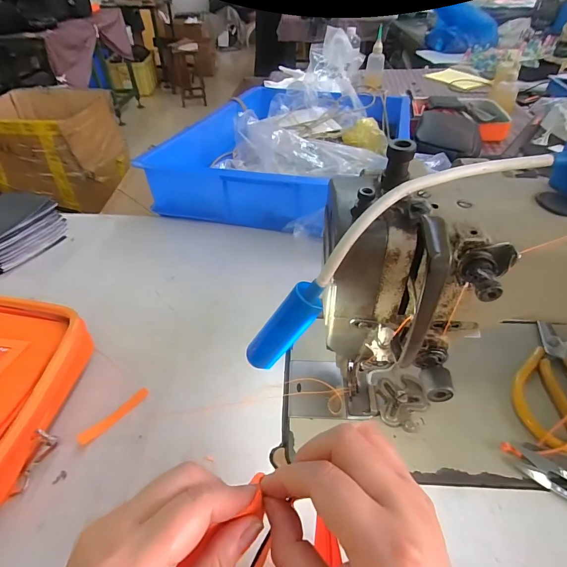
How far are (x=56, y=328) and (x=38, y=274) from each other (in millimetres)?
194

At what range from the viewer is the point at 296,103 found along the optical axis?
37.69 inches

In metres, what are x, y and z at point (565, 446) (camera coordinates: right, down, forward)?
(0.249, 0.144, 0.319)

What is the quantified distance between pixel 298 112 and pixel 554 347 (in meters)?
0.79

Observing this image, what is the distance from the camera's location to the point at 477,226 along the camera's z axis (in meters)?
0.20

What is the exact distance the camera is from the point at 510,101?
105.8 cm

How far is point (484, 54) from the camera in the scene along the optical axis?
1777 mm

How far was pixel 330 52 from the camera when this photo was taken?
42.81 inches

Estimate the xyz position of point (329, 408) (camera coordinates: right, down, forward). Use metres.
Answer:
(0.045, 0.122, 0.351)

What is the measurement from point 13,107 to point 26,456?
7.228ft

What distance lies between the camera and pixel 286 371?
382 millimetres

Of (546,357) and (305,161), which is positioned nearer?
(546,357)

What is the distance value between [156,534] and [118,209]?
1.00 m

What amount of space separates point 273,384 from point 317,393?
0.148ft

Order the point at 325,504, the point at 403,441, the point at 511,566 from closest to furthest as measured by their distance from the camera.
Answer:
the point at 325,504 → the point at 511,566 → the point at 403,441

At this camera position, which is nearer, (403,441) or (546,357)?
(403,441)

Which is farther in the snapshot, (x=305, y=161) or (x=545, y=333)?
(x=305, y=161)

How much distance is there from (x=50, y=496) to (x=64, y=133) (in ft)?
5.71

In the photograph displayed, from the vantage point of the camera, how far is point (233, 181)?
1.741 ft

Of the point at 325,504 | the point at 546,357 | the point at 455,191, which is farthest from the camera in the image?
the point at 546,357

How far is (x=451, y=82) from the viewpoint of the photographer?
1405 mm

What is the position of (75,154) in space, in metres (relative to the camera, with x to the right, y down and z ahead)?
(-0.944, -0.586, 1.637)

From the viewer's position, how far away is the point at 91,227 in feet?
1.91
